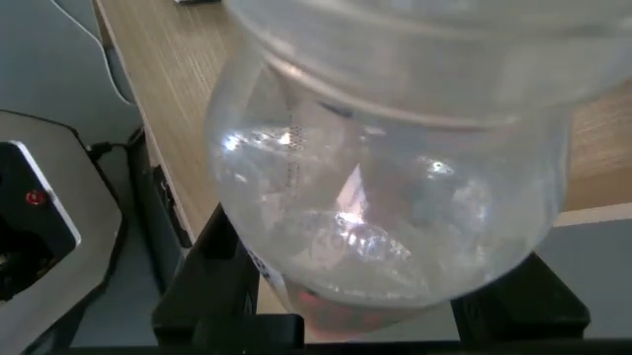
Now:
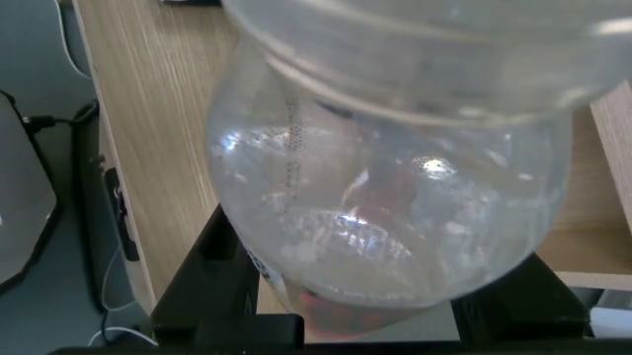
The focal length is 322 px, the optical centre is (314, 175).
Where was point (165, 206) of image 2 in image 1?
[205, 188]
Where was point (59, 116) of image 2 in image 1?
[114, 141]
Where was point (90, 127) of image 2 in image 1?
[140, 149]
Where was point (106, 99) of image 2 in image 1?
[143, 101]
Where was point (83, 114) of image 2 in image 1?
[134, 138]
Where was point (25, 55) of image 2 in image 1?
[81, 93]
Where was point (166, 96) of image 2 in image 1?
[193, 88]
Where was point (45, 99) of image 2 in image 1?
[101, 128]
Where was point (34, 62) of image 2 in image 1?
[88, 97]
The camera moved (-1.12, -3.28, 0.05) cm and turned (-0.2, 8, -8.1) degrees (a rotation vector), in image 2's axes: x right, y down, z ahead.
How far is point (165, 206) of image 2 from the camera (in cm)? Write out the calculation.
Match in image 1: (205, 188)
Lens distortion: small
With the camera's turn undone = (205, 188) rotated by (0.2, -8, 8.1) degrees = (151, 168)
Disparity in y = 168 − 206 = -38 px
Pixels from centre = 168 − 175 = -7 px
Depth = (focal length × move down − pixels from centre × move ahead) / disparity = (322 × (-3.28) − (-7) × 0.05) / (-38) = (-1056.16 − (-0.35)) / (-38) = -1055.81 / (-38) = 27.8 cm
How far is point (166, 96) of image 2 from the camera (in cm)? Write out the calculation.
Match in image 1: (193, 88)
Lens distortion: small
With the camera's turn undone = (193, 88) rotated by (0.2, -8, 8.1) degrees = (153, 61)
Disparity in y = 61 − 96 = -35 px
Pixels from centre = 61 − 175 = -114 px
Depth = (focal length × move down − pixels from centre × move ahead) / disparity = (322 × (-3.28) − (-114) × 0.05) / (-35) = (-1056.16 − (-5.7)) / (-35) = -1050.46 / (-35) = 30.0 cm
